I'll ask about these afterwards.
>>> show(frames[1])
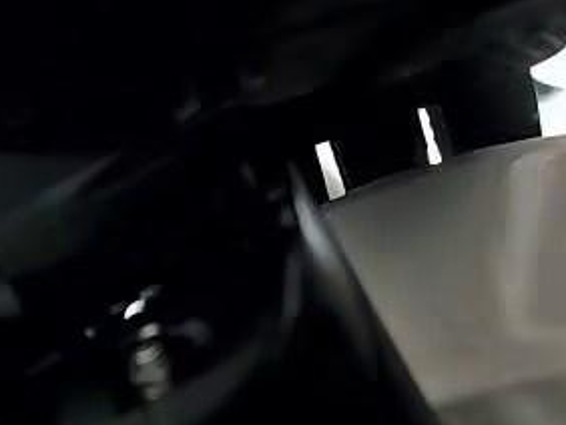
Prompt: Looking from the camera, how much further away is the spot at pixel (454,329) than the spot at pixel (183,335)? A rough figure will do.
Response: roughly 7 cm

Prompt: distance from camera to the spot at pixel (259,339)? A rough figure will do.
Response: roughly 7 cm

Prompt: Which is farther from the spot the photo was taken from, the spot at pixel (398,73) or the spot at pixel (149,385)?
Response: the spot at pixel (398,73)

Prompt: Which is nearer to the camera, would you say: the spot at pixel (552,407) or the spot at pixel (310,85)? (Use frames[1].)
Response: the spot at pixel (310,85)

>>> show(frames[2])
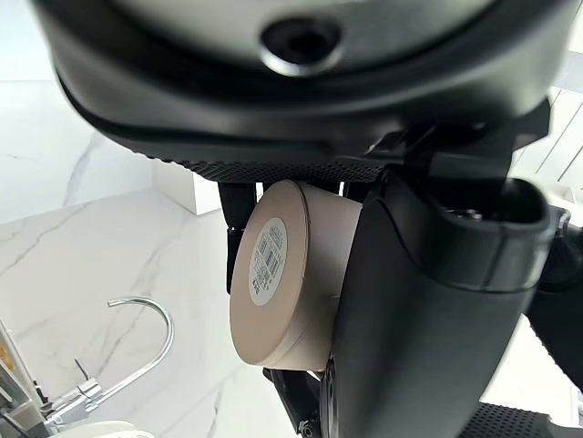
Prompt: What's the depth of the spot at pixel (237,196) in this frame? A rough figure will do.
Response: roughly 14 cm

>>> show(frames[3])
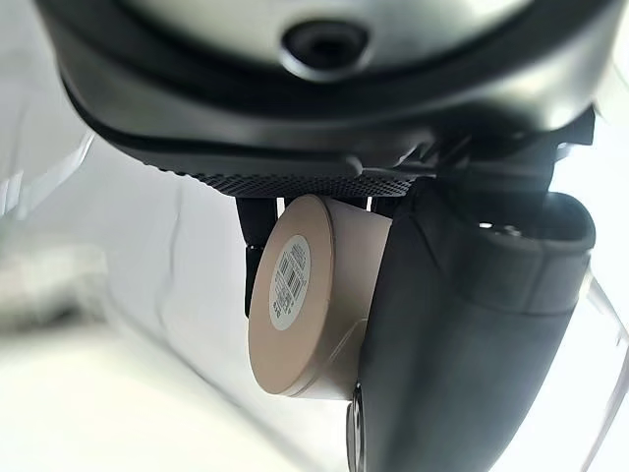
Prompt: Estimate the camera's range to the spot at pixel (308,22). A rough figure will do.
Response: roughly 4 cm

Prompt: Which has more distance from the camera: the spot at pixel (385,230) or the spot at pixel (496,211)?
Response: the spot at pixel (385,230)

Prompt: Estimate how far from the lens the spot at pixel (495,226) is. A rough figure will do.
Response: roughly 6 cm

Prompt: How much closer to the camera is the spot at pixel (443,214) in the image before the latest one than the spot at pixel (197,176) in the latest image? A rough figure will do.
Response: 3 cm

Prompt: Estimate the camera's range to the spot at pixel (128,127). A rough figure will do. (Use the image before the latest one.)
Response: roughly 6 cm

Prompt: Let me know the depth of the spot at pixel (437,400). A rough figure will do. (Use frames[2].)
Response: roughly 7 cm

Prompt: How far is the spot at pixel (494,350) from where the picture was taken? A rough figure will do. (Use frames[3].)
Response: roughly 6 cm

